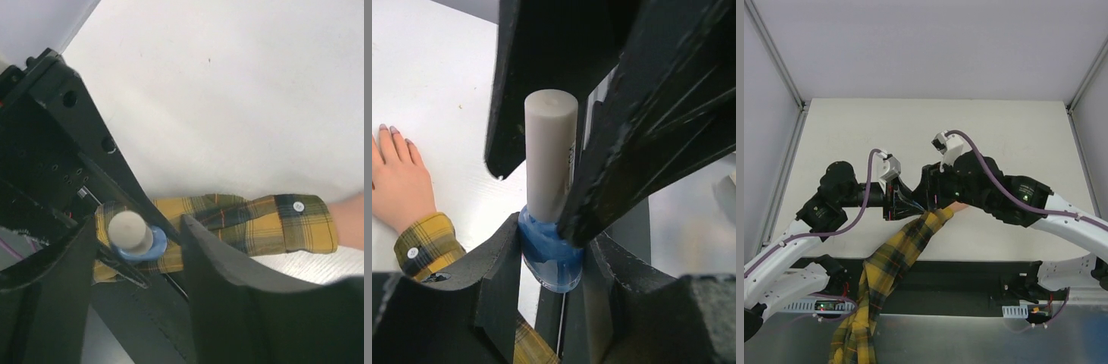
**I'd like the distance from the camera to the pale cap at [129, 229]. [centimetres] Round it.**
16

